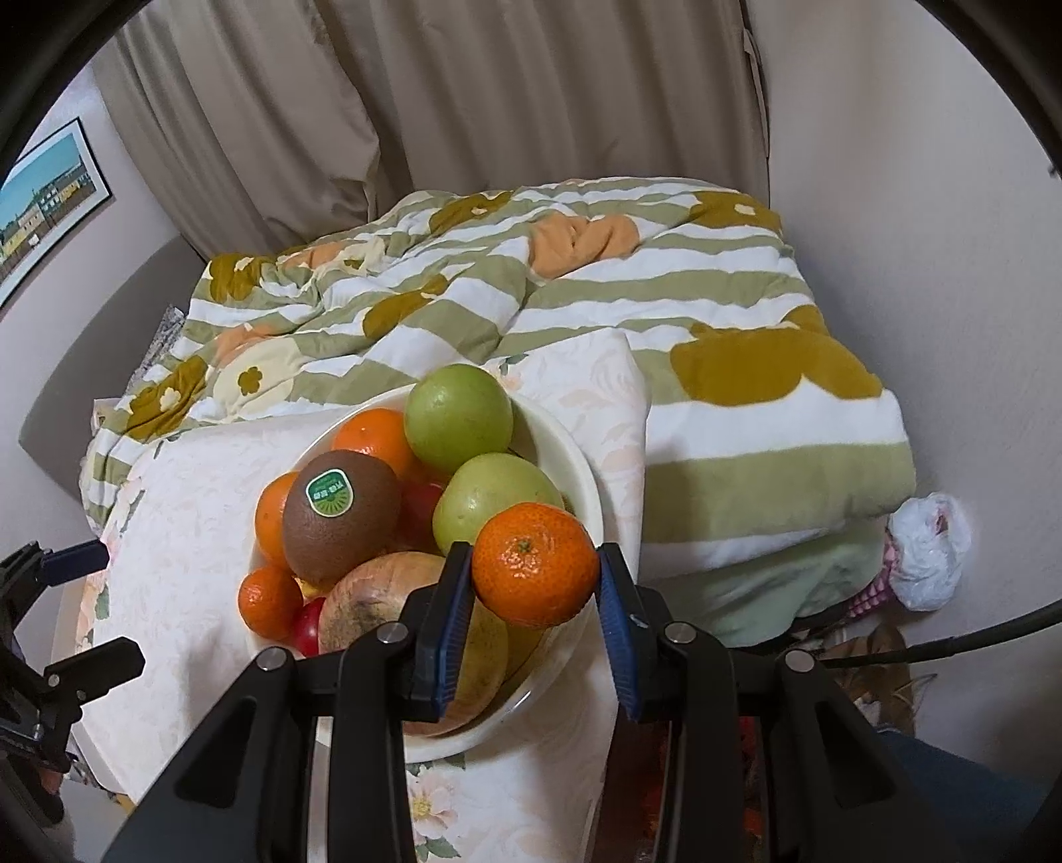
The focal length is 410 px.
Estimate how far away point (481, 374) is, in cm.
18.6
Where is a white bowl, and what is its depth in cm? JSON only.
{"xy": [543, 441], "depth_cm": 19.8}
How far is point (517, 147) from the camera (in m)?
0.997
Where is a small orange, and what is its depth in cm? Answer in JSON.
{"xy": [532, 555], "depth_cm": 10.1}
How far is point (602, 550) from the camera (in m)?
0.113
